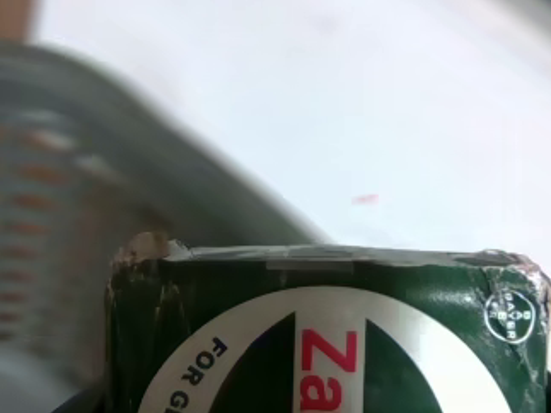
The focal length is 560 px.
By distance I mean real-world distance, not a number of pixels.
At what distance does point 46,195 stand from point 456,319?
0.29 m

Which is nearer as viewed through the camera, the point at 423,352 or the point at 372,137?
the point at 423,352

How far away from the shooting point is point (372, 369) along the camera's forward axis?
7.3cm

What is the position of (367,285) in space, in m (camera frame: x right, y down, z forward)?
(0.013, 0.011, 0.074)

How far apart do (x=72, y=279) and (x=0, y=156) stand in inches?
3.76

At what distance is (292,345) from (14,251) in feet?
1.06

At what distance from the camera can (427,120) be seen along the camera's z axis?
0.43 meters

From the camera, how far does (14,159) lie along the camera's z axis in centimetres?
29.8

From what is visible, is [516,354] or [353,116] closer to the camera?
[516,354]

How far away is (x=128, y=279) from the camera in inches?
3.04

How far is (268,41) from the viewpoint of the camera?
17.55 inches

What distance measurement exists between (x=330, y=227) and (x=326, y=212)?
0.02 m

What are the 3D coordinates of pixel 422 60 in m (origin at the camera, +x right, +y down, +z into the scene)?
(0.109, -0.108, 0.403)

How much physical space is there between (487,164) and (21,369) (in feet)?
1.26

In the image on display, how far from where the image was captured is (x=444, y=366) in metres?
0.07

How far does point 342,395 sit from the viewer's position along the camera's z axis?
7.2 cm

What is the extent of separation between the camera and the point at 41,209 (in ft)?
1.06

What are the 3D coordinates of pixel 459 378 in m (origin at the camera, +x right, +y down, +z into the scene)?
(0.025, 0.023, 0.072)

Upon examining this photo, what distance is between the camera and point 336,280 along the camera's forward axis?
74mm

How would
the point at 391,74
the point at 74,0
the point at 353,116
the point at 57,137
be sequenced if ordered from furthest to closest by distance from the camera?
the point at 74,0 > the point at 353,116 > the point at 391,74 > the point at 57,137

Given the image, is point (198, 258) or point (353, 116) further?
point (353, 116)

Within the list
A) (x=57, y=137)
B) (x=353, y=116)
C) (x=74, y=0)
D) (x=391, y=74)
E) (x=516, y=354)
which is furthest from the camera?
(x=74, y=0)

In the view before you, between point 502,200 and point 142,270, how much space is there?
16.26 inches
